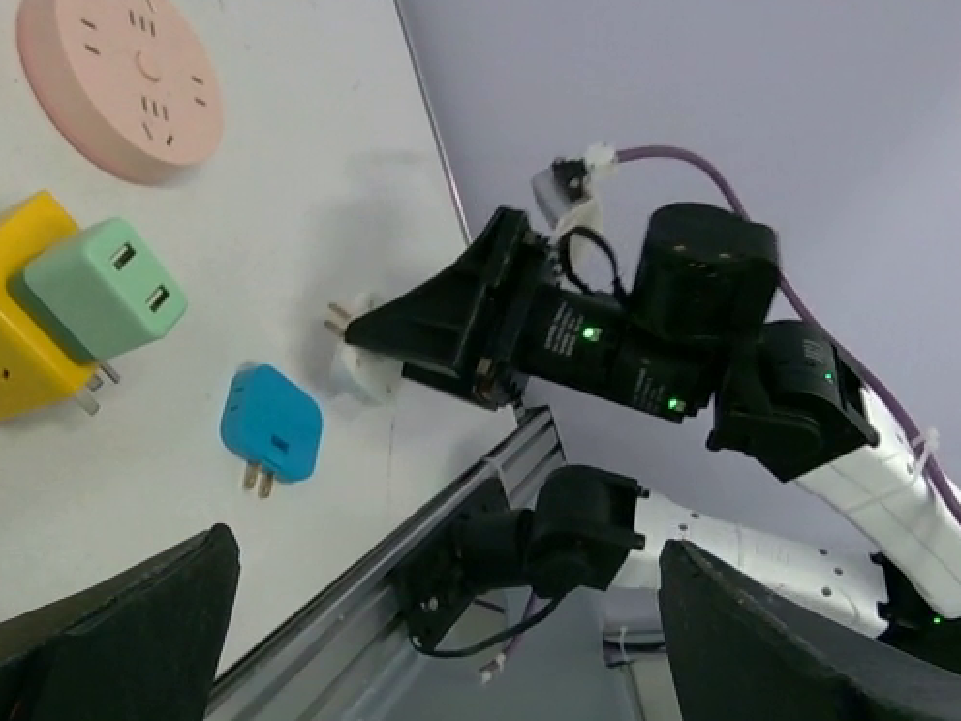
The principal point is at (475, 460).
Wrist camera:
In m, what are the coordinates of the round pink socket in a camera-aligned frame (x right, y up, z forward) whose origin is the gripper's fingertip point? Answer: (-0.167, 0.207, 0.214)
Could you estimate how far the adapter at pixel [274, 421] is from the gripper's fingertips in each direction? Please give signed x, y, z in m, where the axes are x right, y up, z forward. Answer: (-0.112, 0.040, 0.293)
